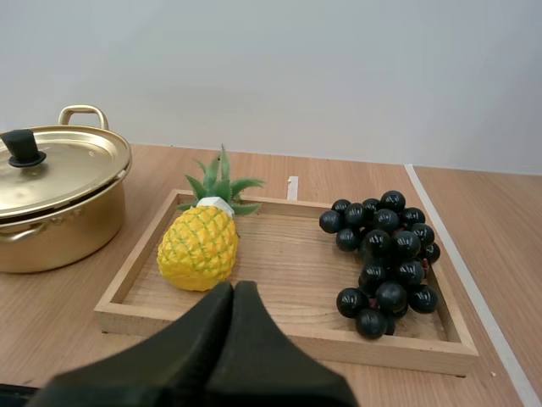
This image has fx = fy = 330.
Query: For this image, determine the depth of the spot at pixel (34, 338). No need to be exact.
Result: 9 inches
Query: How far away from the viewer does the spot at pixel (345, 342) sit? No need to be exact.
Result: 9 inches
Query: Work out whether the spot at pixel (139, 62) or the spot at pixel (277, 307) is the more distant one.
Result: the spot at pixel (139, 62)
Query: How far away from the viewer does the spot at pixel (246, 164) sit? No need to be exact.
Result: 18 inches
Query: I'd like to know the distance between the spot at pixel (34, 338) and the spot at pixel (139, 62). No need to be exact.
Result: 14 inches
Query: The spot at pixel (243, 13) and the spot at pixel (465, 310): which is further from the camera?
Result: the spot at pixel (243, 13)
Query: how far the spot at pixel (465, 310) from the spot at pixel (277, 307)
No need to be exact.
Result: 6 inches
